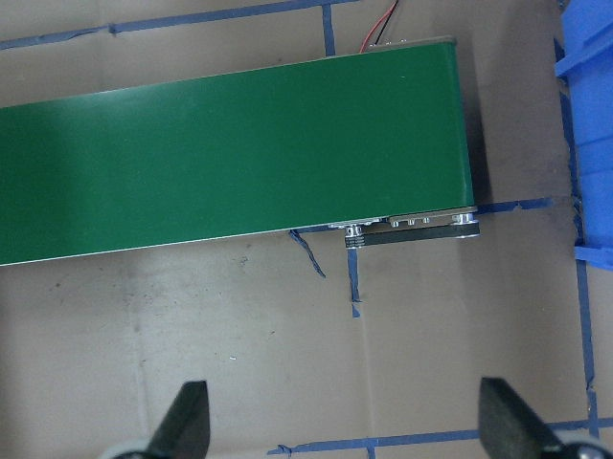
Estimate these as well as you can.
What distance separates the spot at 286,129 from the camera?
The depth is 0.41 metres.
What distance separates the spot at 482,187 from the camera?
The depth is 0.47 metres.
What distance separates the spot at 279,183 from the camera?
The depth is 0.41 metres.
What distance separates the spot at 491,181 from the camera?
The depth is 0.47 metres.
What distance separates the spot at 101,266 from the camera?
The depth is 0.49 metres.
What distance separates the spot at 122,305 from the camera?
The depth is 0.49 metres.
